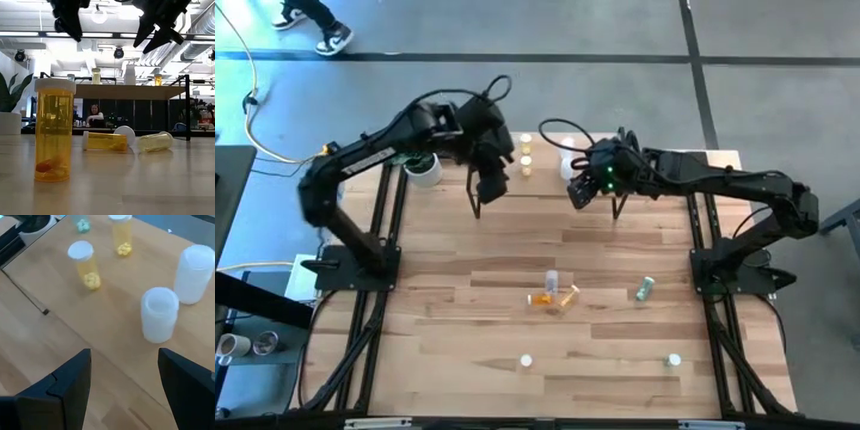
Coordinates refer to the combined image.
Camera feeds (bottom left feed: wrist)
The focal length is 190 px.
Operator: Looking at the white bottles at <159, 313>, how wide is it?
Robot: Just about 32 millimetres.
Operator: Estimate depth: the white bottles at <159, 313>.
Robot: Looks like 163 millimetres.
